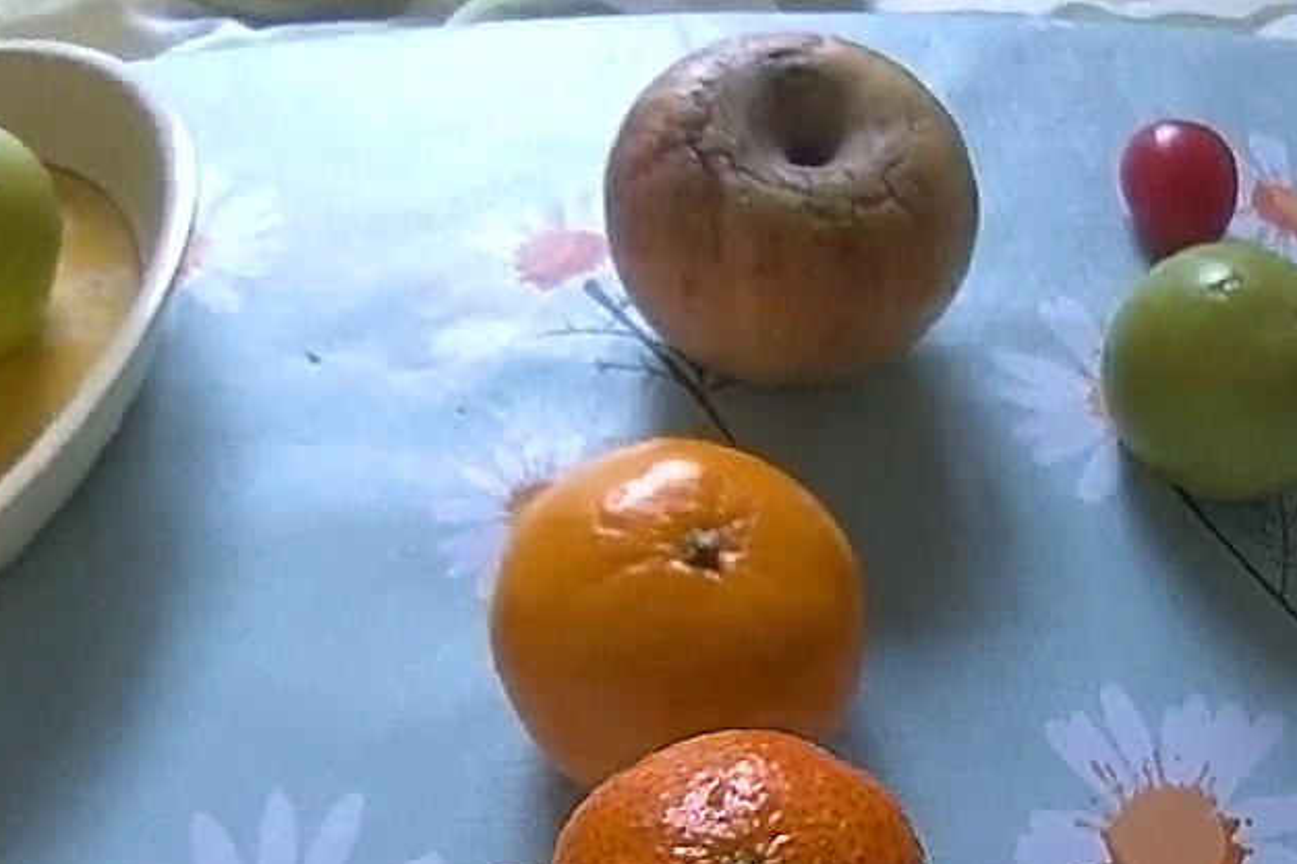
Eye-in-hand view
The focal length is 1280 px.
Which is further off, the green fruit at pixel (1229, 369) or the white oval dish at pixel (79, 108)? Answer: white oval dish
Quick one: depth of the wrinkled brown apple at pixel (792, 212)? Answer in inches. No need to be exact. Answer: 9
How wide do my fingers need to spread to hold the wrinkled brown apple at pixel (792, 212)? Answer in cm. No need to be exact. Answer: 7
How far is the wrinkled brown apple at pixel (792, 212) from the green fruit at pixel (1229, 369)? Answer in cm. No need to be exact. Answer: 9
